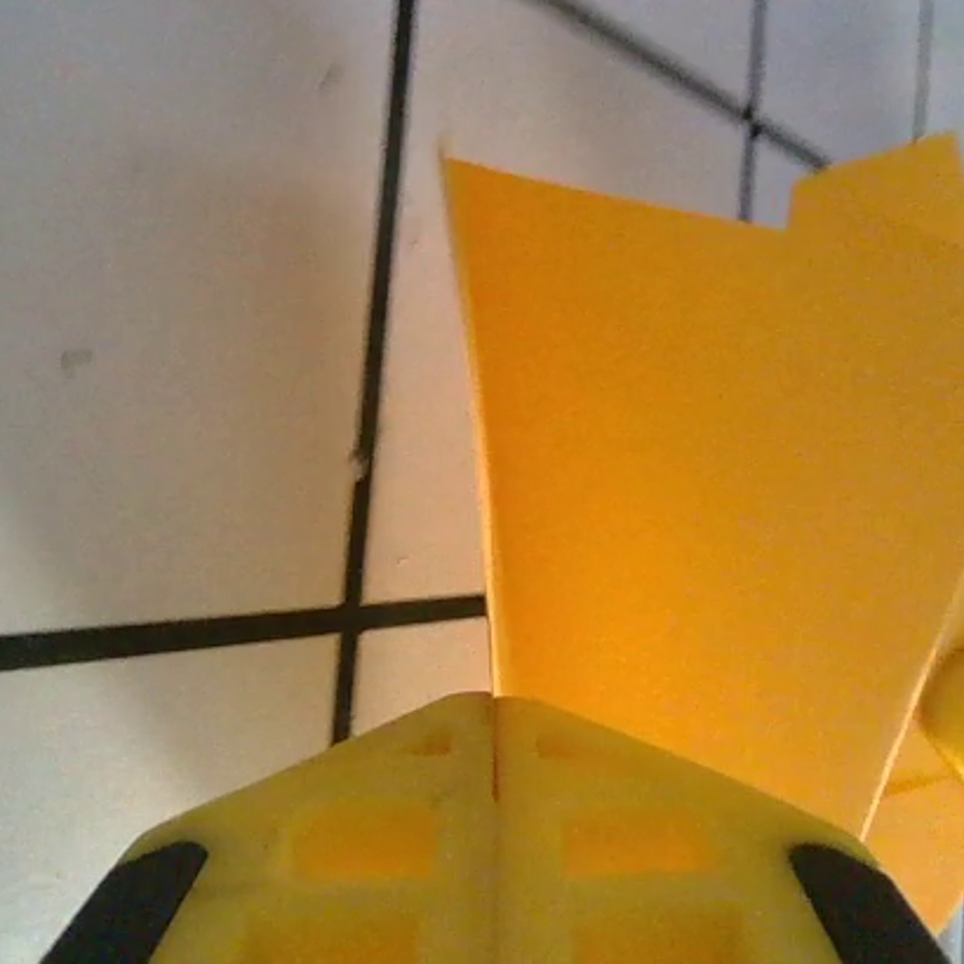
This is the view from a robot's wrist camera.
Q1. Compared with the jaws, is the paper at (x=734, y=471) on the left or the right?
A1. right

